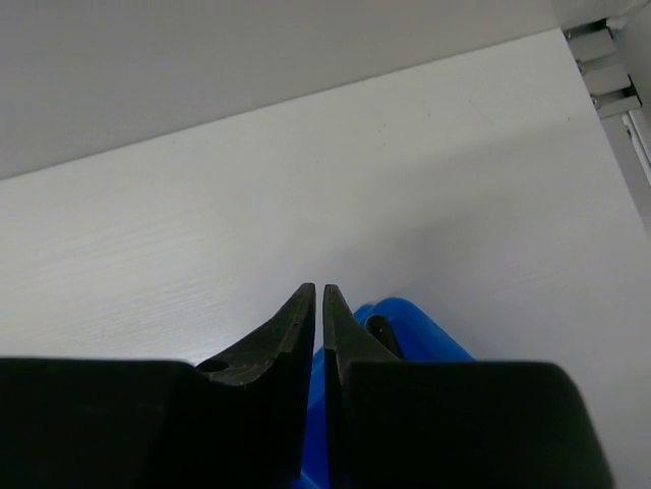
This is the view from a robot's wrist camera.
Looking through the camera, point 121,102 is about 22 cm away.
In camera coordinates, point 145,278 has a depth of 25 cm.
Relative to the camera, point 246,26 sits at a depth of 19 cm.
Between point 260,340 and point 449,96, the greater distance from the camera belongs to point 449,96.
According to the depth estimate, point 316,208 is 26 cm from the camera.
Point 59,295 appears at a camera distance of 25 cm.
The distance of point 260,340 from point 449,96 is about 25 cm.
